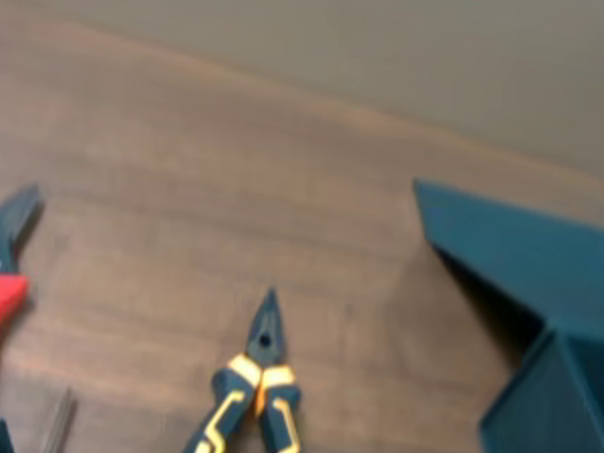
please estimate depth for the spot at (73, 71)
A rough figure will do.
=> Maybe 516 mm.
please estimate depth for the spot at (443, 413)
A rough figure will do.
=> Maybe 347 mm.
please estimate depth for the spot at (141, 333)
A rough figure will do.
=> Maybe 331 mm.
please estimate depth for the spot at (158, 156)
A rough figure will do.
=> Maybe 457 mm.
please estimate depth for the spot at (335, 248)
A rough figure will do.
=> Maybe 432 mm.
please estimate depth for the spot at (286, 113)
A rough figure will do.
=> Maybe 564 mm.
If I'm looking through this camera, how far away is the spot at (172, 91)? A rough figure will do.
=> Depth: 536 mm.
